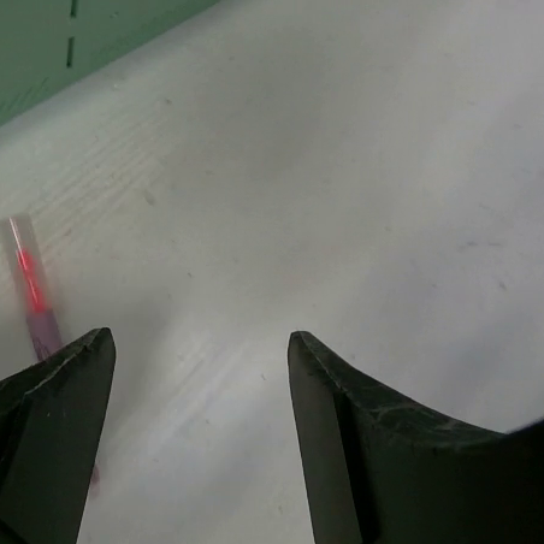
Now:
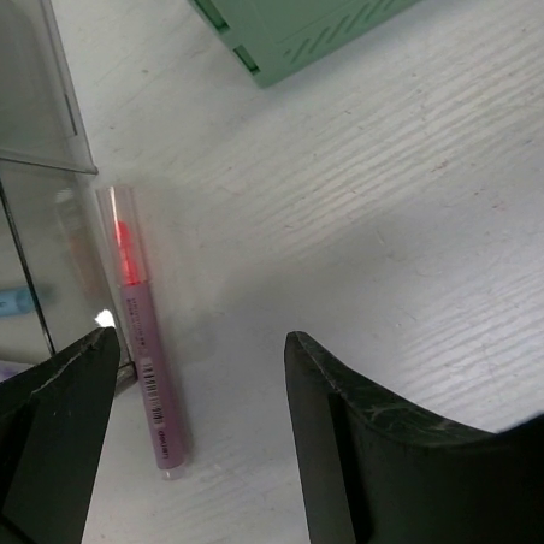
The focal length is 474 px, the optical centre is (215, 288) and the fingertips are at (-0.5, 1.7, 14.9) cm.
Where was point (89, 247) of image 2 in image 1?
out of view
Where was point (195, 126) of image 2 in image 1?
out of view
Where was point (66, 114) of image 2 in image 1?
out of view
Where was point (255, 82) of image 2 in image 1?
out of view
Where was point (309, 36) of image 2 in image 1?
out of view
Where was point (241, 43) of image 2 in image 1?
out of view
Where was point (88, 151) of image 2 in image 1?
out of view
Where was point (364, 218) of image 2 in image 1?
[18, 283]
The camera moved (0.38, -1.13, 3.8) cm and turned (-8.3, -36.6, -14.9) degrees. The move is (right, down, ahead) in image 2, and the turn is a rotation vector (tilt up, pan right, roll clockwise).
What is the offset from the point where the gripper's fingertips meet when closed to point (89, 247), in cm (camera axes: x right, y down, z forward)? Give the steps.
In image 1: out of view, so can't triangulate
Depth ≈ 19.9 cm
Right of the camera = (x − centre x) × depth ÷ focal length = (89 − 215) × 19.9 ÷ 474 = -5.3 cm
Down from the camera = (y − centre y) × depth ÷ focal length = (247 − 288) × 19.9 ÷ 474 = -1.7 cm
Offset = (right, down, depth) − fingertips = (-5.3, -1.7, 19.9) − (-0.5, 1.7, 14.9) = (-4.8, -3.4, 5.0) cm
Is that point where the fingertips would close? no
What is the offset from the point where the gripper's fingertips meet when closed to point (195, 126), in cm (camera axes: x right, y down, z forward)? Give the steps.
In image 1: out of view, so can't triangulate
Depth ≈ 17.9 cm
Right of the camera = (x − centre x) × depth ÷ focal length = (195 − 215) × 17.9 ÷ 474 = -0.8 cm
Down from the camera = (y − centre y) × depth ÷ focal length = (126 − 288) × 17.9 ÷ 474 = -6.1 cm
Offset = (right, down, depth) − fingertips = (-0.8, -6.1, 17.9) − (-0.5, 1.7, 14.9) = (-0.3, -7.8, 3.0) cm
Is that point where the fingertips would close? no
